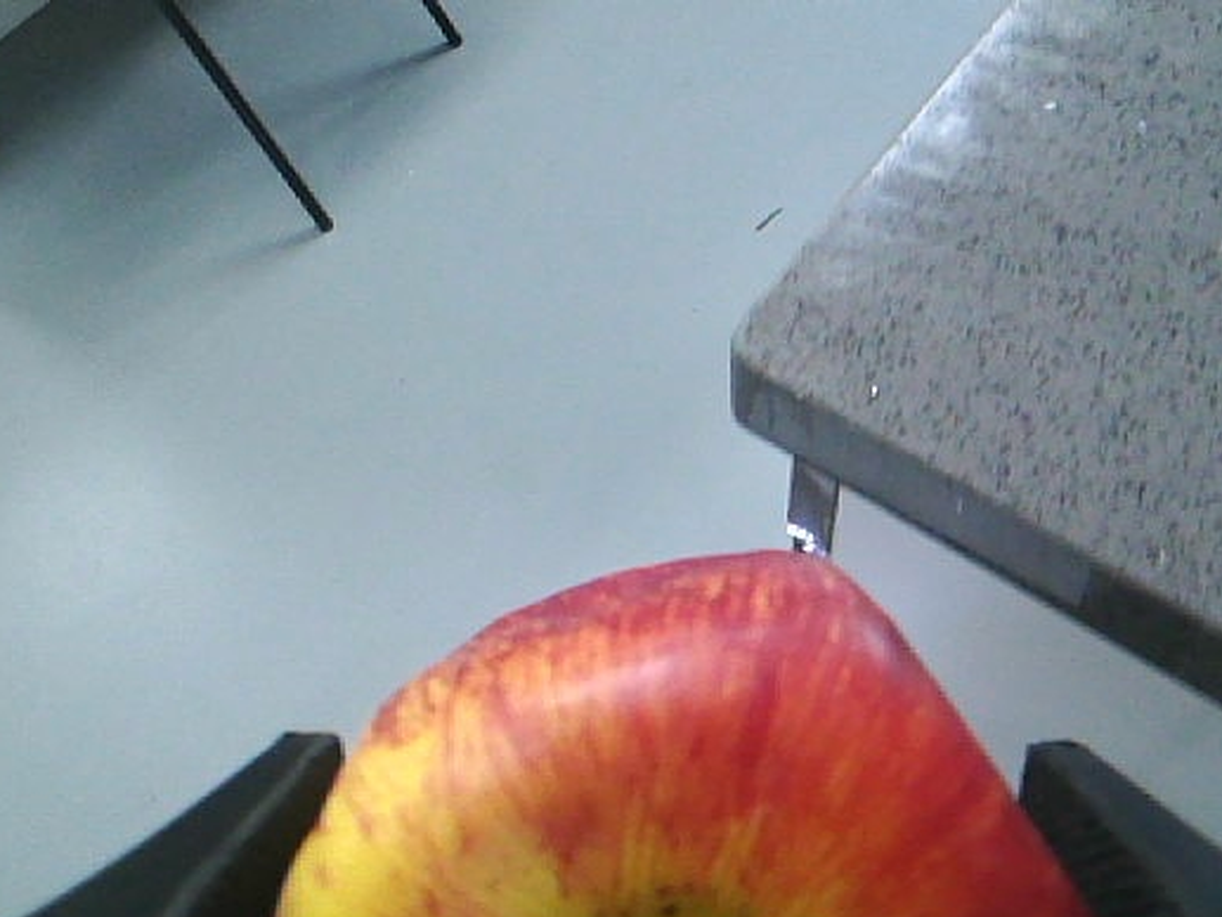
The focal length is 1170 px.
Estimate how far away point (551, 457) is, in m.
1.322
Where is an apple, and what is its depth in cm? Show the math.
Pixel: (693, 875)
Endpoints: (306, 842), (1041, 842)
Apparent span = 1041 - 306 = 735 px
Real span ≈ 5.9 cm
Depth = focal length × real span / apparent span = 1170 × 5.9 / 735 = 9.4 cm
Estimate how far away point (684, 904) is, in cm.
8.8
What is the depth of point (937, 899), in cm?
8.8
